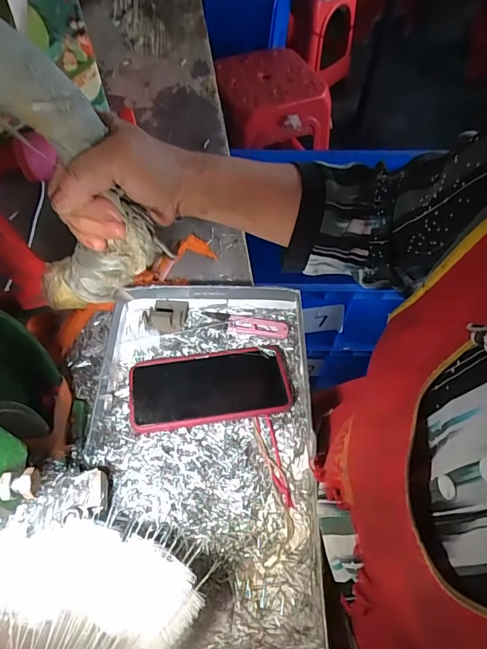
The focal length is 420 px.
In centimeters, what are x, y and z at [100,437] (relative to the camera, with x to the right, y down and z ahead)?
(-13.6, 10.7, 40.2)

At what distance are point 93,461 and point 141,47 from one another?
2.719 feet

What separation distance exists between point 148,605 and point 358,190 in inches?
13.39

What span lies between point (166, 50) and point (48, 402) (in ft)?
2.56

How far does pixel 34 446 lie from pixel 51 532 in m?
0.07

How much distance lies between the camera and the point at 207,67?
31.62 inches

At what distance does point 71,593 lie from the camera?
0.909 ft

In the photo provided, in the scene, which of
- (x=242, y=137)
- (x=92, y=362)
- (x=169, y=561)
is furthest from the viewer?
(x=242, y=137)

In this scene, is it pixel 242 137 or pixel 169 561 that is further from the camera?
pixel 242 137

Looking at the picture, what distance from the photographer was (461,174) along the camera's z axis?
273 mm

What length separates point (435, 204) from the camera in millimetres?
293

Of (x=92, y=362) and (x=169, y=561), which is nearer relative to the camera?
(x=169, y=561)

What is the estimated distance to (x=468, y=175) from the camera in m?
0.27

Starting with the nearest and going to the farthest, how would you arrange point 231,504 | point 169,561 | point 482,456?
point 482,456 → point 169,561 → point 231,504

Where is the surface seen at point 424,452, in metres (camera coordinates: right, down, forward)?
(0.114, 0.080, 0.265)

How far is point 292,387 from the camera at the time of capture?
0.46 meters

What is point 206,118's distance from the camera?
0.70m

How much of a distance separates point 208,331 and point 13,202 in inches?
13.76

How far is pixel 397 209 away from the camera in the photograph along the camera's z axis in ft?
1.10

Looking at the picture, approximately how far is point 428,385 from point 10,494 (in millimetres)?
237

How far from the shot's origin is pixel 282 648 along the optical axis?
0.33m

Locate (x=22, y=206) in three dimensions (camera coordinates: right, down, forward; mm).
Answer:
(-314, -168, 601)

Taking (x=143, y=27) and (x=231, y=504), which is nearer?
(x=231, y=504)
